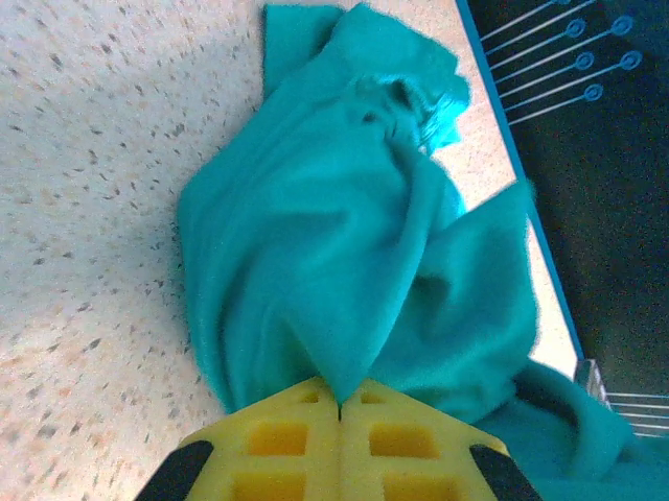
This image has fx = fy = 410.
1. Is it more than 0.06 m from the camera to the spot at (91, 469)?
Yes
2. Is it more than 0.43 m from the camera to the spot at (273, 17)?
No
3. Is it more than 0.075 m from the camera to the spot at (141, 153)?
Yes
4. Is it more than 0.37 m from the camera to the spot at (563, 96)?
Yes
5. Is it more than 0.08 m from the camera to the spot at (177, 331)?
Yes
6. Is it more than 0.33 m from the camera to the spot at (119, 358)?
No
